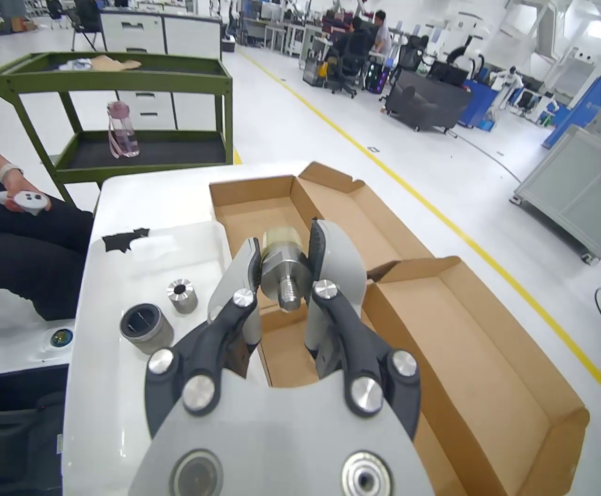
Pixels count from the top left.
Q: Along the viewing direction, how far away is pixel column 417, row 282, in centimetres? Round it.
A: ~43 centimetres
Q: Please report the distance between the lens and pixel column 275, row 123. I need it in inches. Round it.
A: ~96 inches
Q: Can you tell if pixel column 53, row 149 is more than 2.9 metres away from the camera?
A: No
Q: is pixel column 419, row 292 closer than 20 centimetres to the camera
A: No
